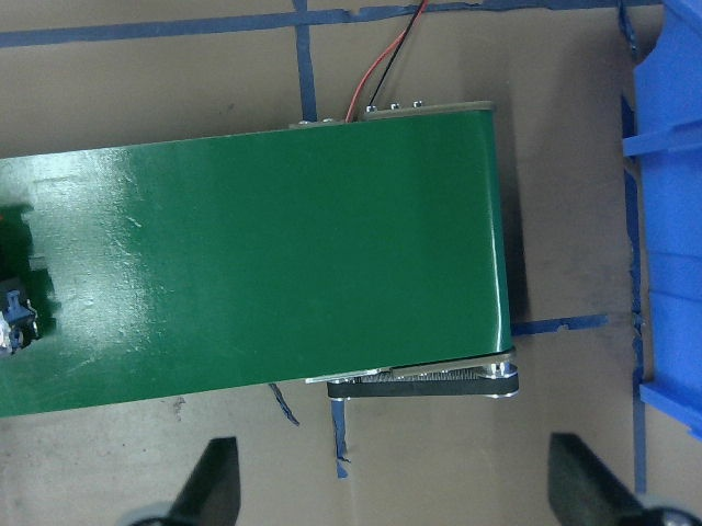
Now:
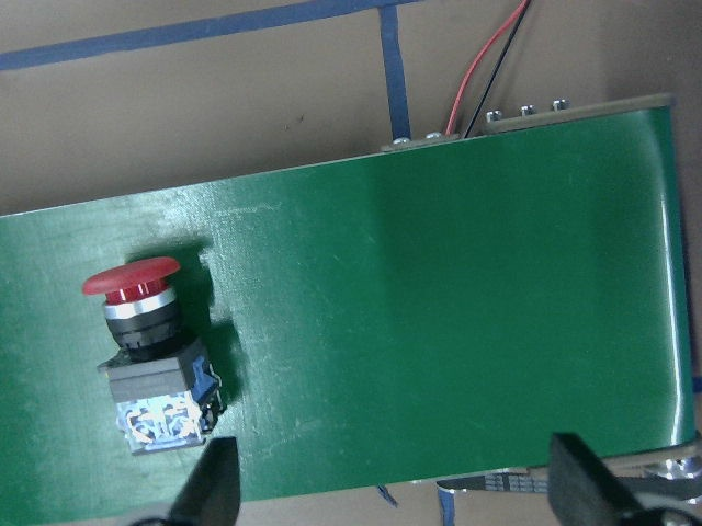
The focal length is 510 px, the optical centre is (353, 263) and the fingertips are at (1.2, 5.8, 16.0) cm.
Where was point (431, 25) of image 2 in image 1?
[336, 43]
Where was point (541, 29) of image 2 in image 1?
[416, 53]
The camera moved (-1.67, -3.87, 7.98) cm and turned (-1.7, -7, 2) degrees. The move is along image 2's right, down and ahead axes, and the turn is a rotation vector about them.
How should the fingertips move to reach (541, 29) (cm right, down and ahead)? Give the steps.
Same point in image 1: (416, 53)
Lens distortion: small
Without the rotation = (416, 53) rotated by (1.7, 7, -2) degrees = (474, 27)
Parallax in x = 474 - 541 = -67 px
Pixels from centre = 474 - 353 = 121 px
Depth = (focal length * move right - pixels from centre * move ahead) / parallax = (510 * (-1.67) - 121 * 7.98) / (-67) = (-851.7 - 965.58) / (-67) = -1817.28 / (-67) = 27.1 cm
Right of the camera = (x - centre x) * depth / focal length = (541 - 353) * 27.1 / 510 = 10.0 cm
Down from the camera = (y - centre y) * depth / focal length = (29 - 263) * 27.1 / 510 = -12.4 cm
Offset = (right, down, depth) - fingertips = (10.0, -12.4, 27.1) - (1.2, 5.8, 16.0) = (8.8, -18.2, 11.1) cm
If I closed now, would that point be between the fingertips? no
